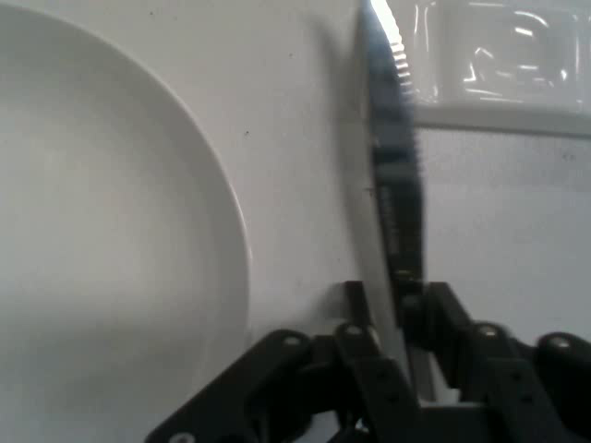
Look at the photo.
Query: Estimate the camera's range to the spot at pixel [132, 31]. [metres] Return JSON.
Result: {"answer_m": 0.198}
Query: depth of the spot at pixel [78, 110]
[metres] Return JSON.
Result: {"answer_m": 0.193}
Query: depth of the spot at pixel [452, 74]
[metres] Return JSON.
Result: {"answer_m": 0.205}
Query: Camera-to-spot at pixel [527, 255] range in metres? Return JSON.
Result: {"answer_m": 0.208}
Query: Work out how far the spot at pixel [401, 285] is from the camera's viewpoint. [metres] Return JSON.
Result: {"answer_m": 0.176}
